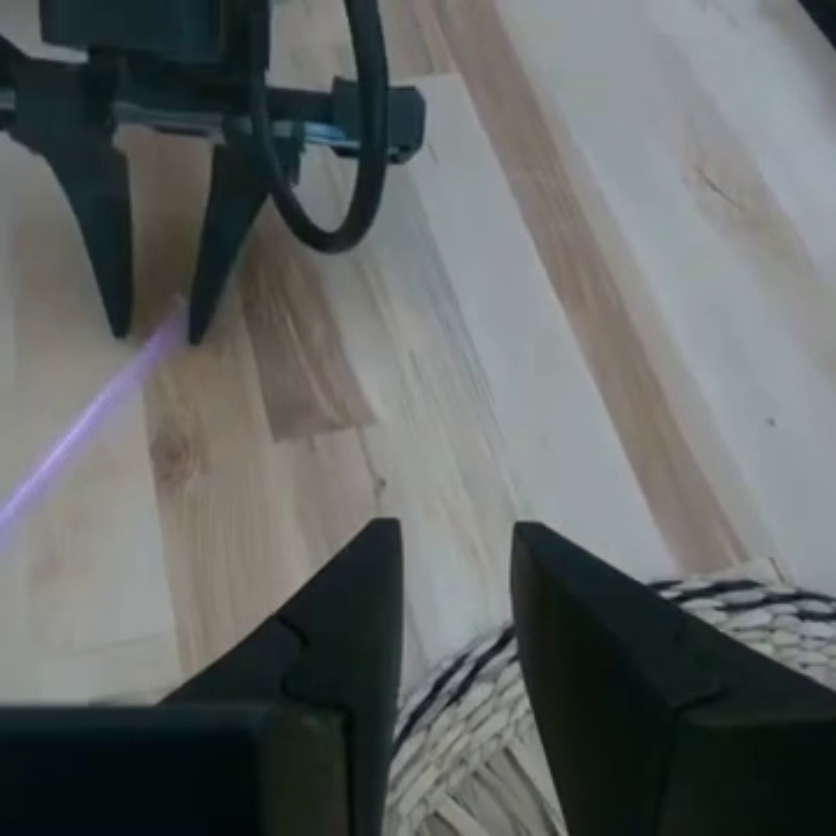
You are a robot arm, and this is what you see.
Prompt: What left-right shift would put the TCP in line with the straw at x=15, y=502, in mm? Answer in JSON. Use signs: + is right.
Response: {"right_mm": -142}

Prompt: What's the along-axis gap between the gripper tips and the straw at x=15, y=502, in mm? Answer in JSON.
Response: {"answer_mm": 143}

